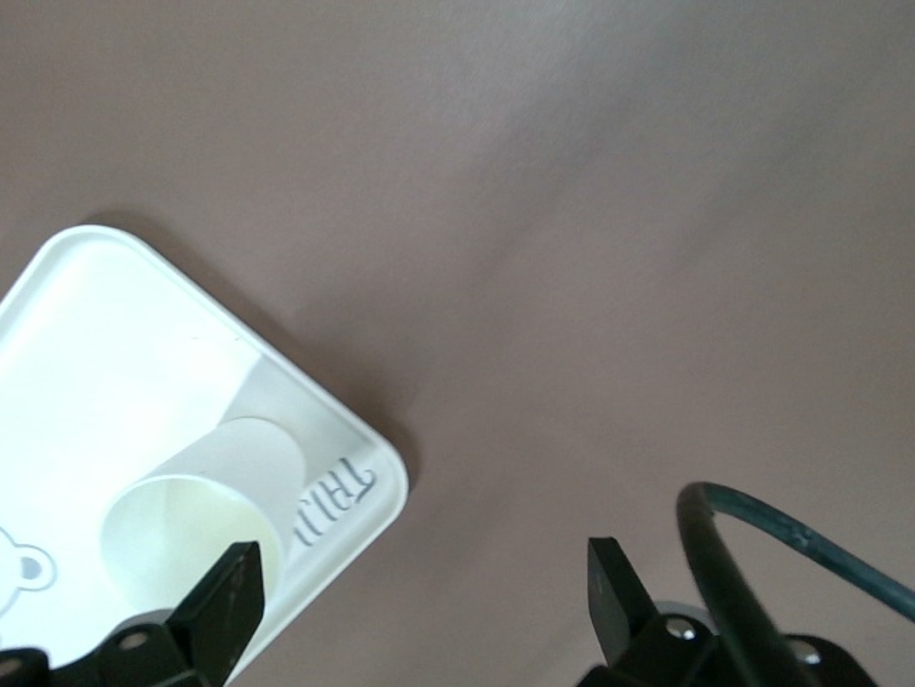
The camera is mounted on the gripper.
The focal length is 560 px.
**how far left-right is the cup near [230, 487] relative to the hand
Reply in plain English.**
About 8.0 cm left.

**What lateral and vertical jog brings the TCP onto the line toward the bear-print tray near [125, 364]? Reply in plain English.**
Needs 16.4 cm left and 3.5 cm up to point at the bear-print tray near [125, 364].

**What is the depth gap between the gripper fingertips and the bear-print tray near [125, 364], along the approach direction only? Reply in plain English.**
Estimated 13.0 cm.

